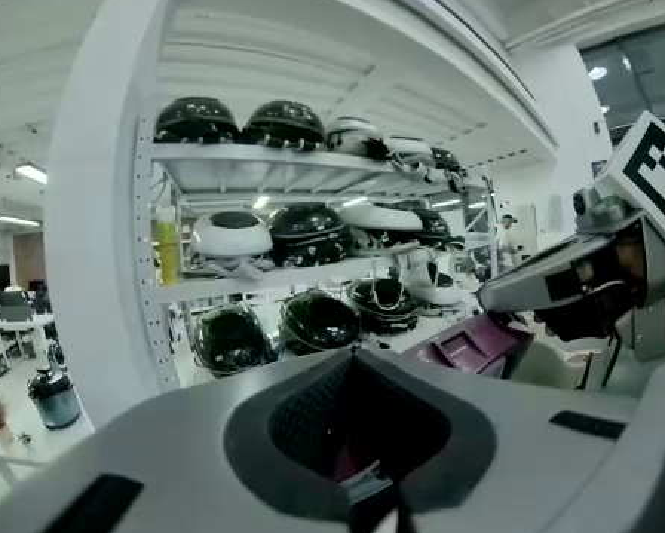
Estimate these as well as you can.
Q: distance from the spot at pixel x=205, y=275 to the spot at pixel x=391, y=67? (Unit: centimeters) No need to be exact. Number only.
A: 182
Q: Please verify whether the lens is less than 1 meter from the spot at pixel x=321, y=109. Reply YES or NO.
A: NO
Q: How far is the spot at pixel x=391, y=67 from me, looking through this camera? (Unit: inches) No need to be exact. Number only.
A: 49
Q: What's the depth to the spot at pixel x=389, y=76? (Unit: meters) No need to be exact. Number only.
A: 1.32
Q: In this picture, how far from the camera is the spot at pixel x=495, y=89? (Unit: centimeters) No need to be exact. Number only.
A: 128
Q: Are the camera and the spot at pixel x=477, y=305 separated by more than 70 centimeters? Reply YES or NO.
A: YES
